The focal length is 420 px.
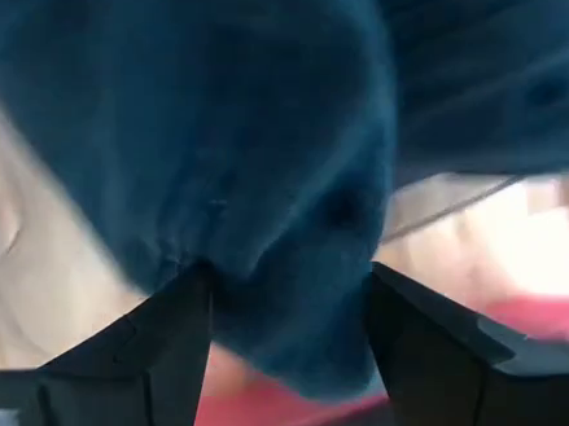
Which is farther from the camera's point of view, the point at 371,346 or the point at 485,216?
the point at 485,216

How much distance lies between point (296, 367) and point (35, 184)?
0.181 meters

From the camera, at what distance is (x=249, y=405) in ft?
0.703

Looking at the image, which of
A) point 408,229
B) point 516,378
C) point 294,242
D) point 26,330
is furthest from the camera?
point 408,229

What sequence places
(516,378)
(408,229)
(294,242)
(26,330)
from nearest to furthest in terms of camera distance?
1. (516,378)
2. (294,242)
3. (26,330)
4. (408,229)

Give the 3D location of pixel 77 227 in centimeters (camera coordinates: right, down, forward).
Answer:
(-11.0, 0.8, 21.6)

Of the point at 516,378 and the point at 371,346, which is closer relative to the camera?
the point at 516,378

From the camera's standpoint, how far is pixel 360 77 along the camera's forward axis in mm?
94

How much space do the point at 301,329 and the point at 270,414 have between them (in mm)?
128

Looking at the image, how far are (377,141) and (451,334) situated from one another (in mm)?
45

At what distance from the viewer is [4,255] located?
20.9 cm

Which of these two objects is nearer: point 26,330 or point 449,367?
point 449,367

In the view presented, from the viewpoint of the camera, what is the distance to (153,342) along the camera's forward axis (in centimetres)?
6.5

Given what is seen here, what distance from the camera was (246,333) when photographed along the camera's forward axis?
0.334ft

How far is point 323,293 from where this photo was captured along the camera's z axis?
0.097 m

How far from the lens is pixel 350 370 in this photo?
102 mm

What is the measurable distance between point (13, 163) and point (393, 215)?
211mm

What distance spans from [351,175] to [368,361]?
4.5 centimetres

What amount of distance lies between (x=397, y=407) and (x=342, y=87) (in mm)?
70

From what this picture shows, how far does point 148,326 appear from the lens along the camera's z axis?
6.9 centimetres

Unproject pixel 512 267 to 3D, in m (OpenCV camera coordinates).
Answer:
(0.140, 0.034, 0.268)

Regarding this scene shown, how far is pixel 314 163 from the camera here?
0.310ft

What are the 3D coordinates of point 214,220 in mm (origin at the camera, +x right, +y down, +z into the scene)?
(-18, 2, 108)
